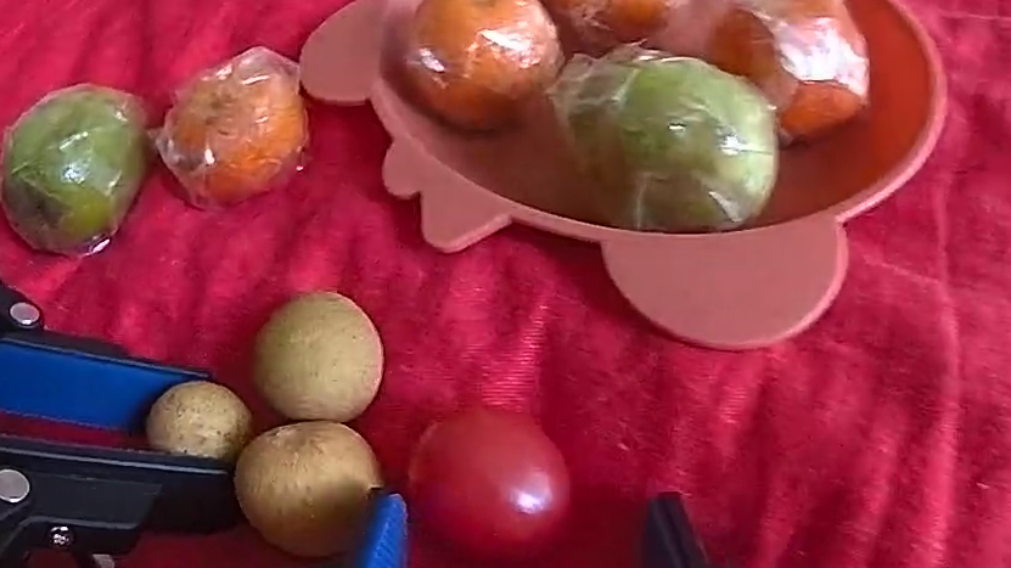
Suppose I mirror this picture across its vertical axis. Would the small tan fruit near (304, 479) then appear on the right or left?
Right.
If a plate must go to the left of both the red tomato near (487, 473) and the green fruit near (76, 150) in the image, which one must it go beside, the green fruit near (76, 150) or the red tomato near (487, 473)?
The green fruit.
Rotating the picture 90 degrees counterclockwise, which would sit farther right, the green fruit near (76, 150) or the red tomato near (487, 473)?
The red tomato.
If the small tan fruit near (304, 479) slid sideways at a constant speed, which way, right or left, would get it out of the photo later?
Right.
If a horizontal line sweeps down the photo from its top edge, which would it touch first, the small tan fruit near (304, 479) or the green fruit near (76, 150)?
The green fruit.
